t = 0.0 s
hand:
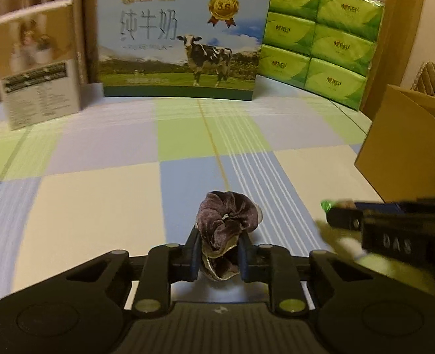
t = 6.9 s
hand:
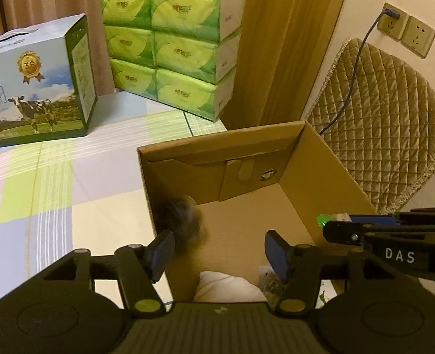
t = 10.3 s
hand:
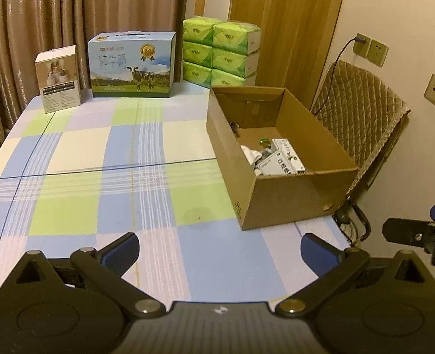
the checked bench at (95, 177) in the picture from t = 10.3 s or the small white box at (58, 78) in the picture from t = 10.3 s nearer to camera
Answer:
Between the small white box at (58, 78) in the picture from t = 10.3 s and the checked bench at (95, 177) in the picture from t = 10.3 s, the nearer to the camera turns out to be the checked bench.
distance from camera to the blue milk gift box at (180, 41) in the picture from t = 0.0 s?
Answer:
The range from the camera to the blue milk gift box at (180, 41) in the picture from t = 0.0 s is 13.5in.
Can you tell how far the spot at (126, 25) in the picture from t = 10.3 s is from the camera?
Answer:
The camera depth at the spot at (126, 25) in the picture from t = 10.3 s is 49.1in.
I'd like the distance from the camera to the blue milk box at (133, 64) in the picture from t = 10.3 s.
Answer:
From the lens, the blue milk box at (133, 64) in the picture from t = 10.3 s is about 26.5in away.
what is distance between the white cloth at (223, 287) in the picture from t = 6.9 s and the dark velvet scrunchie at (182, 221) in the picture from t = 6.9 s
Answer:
Straight-line distance, the white cloth at (223, 287) in the picture from t = 6.9 s to the dark velvet scrunchie at (182, 221) in the picture from t = 6.9 s: 3.6in.
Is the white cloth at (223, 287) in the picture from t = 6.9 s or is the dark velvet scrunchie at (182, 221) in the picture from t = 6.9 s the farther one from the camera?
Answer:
Looking at the white cloth at (223, 287) in the picture from t = 6.9 s and the dark velvet scrunchie at (182, 221) in the picture from t = 6.9 s, the one further back is the dark velvet scrunchie.
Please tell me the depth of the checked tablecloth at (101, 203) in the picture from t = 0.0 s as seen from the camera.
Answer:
The photo places the checked tablecloth at (101, 203) in the picture from t = 0.0 s at a depth of 8.8in.
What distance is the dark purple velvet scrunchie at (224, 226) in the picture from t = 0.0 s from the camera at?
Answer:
The depth of the dark purple velvet scrunchie at (224, 226) in the picture from t = 0.0 s is 5.7in.
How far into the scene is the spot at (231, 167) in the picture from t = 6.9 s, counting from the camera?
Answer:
The distance between the lens and the spot at (231, 167) in the picture from t = 6.9 s is 11.8in.
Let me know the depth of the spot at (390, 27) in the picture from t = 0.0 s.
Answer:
The distance from the camera to the spot at (390, 27) in the picture from t = 0.0 s is 20.7in.
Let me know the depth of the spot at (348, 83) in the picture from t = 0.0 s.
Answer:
The spot at (348, 83) in the picture from t = 0.0 s has a depth from the camera of 17.3in.
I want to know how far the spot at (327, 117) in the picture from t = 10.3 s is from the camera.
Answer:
The spot at (327, 117) in the picture from t = 10.3 s is at a depth of 37.6in.
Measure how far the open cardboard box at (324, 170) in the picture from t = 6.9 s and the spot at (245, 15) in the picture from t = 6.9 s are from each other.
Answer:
A straight line from the open cardboard box at (324, 170) in the picture from t = 6.9 s to the spot at (245, 15) in the picture from t = 6.9 s would be 16.5in long.
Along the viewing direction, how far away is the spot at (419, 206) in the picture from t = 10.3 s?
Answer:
Relative to the camera, the spot at (419, 206) in the picture from t = 10.3 s sits at a depth of 25.4in.
